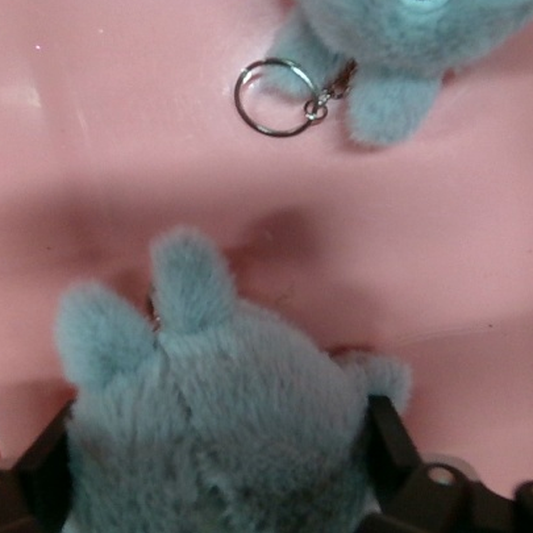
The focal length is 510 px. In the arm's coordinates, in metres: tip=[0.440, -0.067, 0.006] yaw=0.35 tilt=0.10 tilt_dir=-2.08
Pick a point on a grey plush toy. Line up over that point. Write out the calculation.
Grey plush toy: at (220, 429)
Spot straight below the gripper: (232, 399)
Offset right in the image ≈ 0.005 m (as if seen from straight overhead; perspective puts the point's pixel left of the landing spot)
Offset up in the image ≈ 0.026 m (as if seen from straight overhead; perspective puts the point's pixel below the landing spot)
Image right, in the arm's axes = (cos(yaw), sin(yaw)) = (cos(0.35), sin(0.35)) = (0.939, 0.343)
Image up, in the arm's axes = (-sin(yaw), cos(yaw)) = (-0.343, 0.939)
Move = offset right × image right + offset up × image up = 0.005 × (0.939, 0.343) + 0.026 × (-0.343, 0.939) = (-0.004, 0.026) m
New position = tip + move = (0.440, -0.067) + (-0.004, 0.026) = (0.436, -0.041) m
Distance to move = √((-0.004)² + 0.026²) = 0.026 m
Already lined up (within 0.02 m)? 0.026 ≥ 0.02, so no
